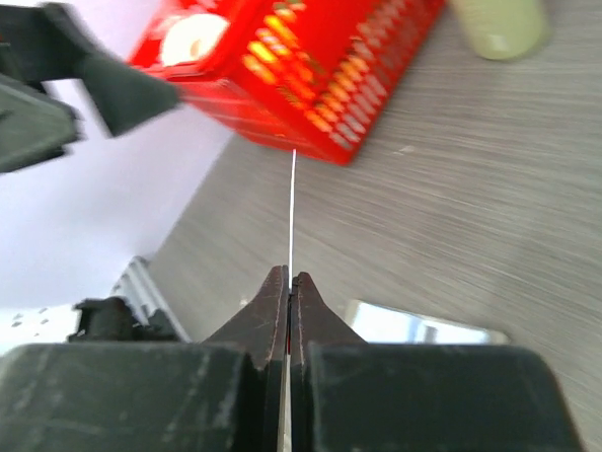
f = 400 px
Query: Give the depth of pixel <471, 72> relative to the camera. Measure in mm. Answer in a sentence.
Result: Pixel <471, 72> lies at roughly 464 millimeters from the camera.
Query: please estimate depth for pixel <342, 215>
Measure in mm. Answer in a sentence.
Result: In camera coordinates, pixel <342, 215> has a depth of 499 millimeters.
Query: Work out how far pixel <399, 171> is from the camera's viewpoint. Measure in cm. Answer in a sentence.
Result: From the lens, pixel <399, 171> is about 46.8 centimeters away.
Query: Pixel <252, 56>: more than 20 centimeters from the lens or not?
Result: yep
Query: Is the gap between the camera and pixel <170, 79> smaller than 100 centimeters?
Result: yep
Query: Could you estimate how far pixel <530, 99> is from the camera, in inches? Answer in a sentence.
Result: Seen from the camera, pixel <530, 99> lies at a depth of 15.7 inches.
